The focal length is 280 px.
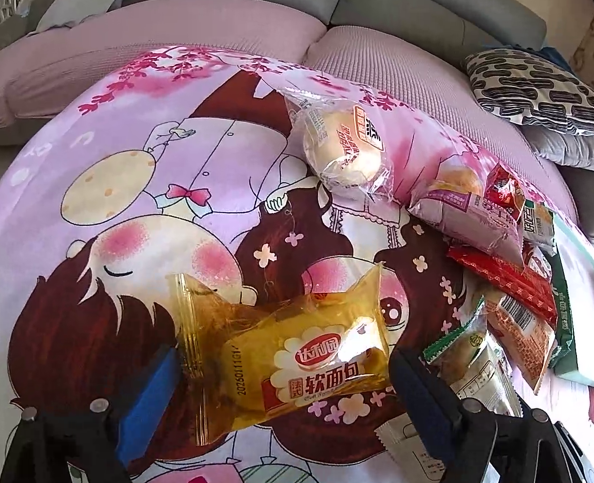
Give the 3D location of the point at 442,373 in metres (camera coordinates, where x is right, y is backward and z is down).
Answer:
(0.094, -0.143, 0.080)

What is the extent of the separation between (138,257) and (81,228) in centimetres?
4.6

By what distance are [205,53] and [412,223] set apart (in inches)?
12.45

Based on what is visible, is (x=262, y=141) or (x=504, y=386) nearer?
(x=504, y=386)

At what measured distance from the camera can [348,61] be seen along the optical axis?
0.392 m

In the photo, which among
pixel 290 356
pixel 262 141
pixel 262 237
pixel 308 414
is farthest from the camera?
pixel 262 141

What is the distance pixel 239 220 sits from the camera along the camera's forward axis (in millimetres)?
161

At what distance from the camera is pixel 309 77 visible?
29.2 centimetres

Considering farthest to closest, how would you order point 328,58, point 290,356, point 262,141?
point 328,58 → point 262,141 → point 290,356

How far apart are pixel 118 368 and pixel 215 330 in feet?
0.179

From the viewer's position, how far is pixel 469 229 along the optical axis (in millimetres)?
173

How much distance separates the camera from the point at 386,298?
0.164 metres

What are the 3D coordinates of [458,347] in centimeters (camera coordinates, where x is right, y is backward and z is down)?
(10.3, -14.2, 6.3)

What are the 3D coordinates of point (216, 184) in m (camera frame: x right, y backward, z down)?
(-0.050, -0.164, -0.036)

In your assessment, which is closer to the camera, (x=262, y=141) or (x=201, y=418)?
(x=201, y=418)

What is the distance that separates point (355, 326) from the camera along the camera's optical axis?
0.105 metres

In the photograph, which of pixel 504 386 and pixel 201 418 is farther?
pixel 504 386

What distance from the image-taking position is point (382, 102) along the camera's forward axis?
0.994 ft

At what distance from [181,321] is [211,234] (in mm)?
52

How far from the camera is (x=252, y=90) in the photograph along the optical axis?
23.4 cm

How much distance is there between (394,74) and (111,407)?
0.524 metres

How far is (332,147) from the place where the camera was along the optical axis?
5.79 inches

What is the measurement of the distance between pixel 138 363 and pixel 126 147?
0.146 m
